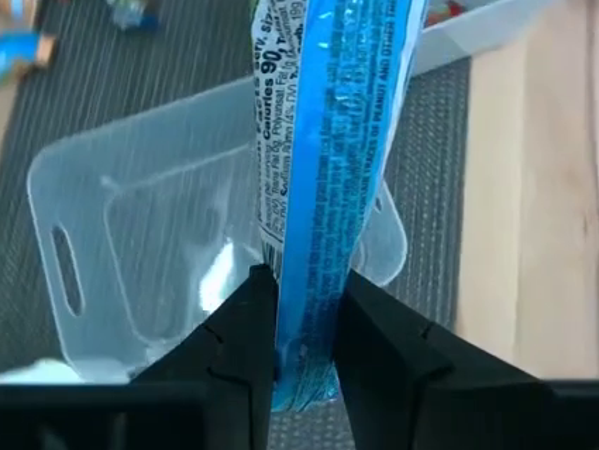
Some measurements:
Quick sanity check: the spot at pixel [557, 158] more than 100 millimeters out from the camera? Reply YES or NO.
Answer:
YES
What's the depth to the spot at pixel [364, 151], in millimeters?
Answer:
approximately 79 millimeters
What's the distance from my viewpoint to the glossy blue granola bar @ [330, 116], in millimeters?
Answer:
approximately 75 millimeters
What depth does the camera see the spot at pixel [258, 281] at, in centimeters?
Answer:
approximately 9.5 centimeters
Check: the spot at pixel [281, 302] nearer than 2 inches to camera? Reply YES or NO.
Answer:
NO
